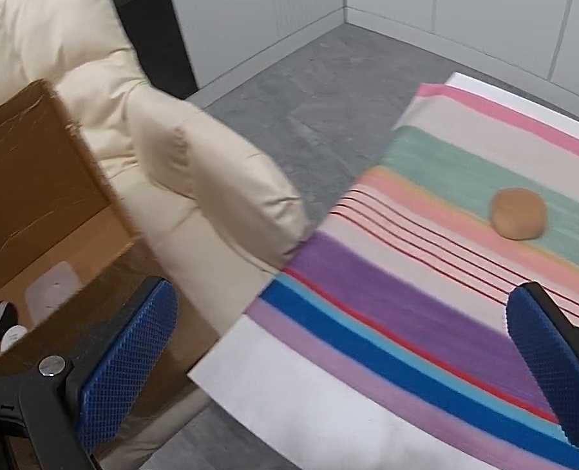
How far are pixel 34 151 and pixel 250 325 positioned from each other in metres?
0.330

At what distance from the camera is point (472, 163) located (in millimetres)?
428

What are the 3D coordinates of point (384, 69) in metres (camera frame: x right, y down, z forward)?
(0.332, -0.584, 1.294)

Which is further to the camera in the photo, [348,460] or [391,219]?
[391,219]

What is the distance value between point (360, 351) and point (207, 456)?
1.855 feet

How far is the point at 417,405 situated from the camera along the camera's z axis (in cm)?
30.0

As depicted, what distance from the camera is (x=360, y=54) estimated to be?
1363 millimetres

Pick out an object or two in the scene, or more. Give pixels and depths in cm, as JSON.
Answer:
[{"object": "desk", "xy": [402, 439], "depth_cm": 28.7}, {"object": "brown ball", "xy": [518, 214], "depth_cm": 36.4}]

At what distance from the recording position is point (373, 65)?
131.2cm

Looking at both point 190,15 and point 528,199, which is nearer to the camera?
point 528,199

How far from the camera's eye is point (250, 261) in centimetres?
45.8

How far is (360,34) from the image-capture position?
4.744ft

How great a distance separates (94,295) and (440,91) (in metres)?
0.501

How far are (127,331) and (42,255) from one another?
512mm

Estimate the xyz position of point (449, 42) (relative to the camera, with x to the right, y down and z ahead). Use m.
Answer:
(0.572, -0.685, 1.227)

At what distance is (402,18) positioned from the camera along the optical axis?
130.2cm

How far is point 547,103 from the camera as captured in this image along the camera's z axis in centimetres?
108.7

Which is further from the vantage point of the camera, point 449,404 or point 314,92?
point 314,92
